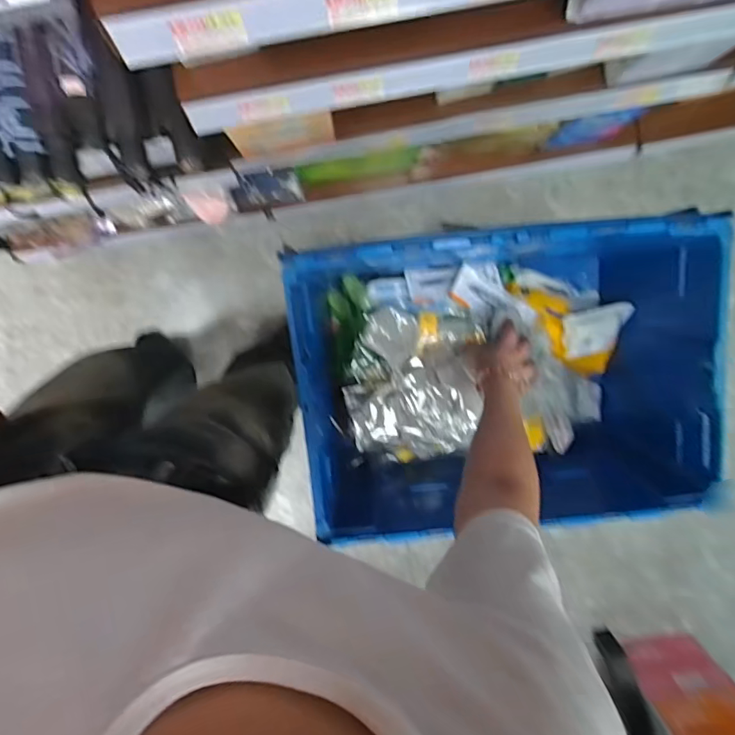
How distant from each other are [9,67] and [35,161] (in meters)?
0.12

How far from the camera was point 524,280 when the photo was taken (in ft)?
2.89

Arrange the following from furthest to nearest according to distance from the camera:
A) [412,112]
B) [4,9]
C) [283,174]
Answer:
[283,174]
[412,112]
[4,9]

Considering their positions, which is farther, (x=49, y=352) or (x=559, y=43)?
(x=49, y=352)

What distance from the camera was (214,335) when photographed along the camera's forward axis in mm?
1407

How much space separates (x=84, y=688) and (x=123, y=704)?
0.02 metres

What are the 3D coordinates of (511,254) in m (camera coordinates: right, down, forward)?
(0.256, -0.202, 0.888)

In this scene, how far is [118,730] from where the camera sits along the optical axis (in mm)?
183

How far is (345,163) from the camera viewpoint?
1.02 metres

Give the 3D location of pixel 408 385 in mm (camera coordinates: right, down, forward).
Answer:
(63, 26, 756)

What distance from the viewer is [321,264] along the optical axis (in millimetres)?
641

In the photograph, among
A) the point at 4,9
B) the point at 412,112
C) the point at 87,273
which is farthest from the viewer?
the point at 87,273

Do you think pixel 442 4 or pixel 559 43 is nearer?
pixel 442 4

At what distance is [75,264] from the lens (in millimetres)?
1293

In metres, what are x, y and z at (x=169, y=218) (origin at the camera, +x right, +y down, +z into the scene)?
(-0.460, -0.347, 1.151)

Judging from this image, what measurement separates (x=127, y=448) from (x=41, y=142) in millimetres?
473

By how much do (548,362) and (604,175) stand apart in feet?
1.95

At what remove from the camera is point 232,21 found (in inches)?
17.22

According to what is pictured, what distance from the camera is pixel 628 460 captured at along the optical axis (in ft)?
2.81

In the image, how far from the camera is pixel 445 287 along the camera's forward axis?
817 mm

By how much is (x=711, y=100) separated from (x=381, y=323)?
2.452 feet

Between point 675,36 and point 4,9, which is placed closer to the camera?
point 4,9

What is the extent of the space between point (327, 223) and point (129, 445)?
2.989ft
